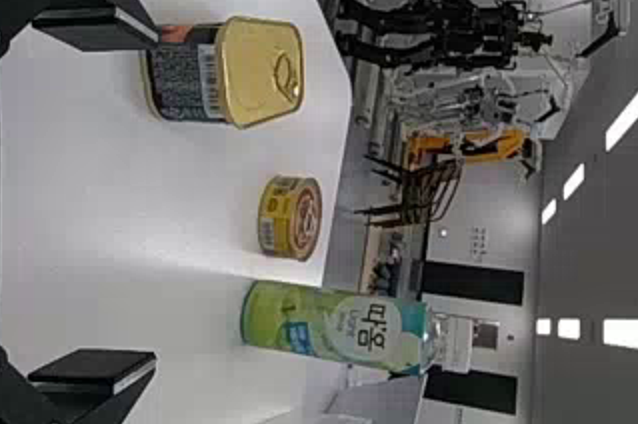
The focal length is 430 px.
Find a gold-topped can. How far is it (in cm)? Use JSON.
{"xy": [223, 67], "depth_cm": 21.0}
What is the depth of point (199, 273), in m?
0.29
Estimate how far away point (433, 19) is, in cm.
251.6
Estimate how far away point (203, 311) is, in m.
0.30
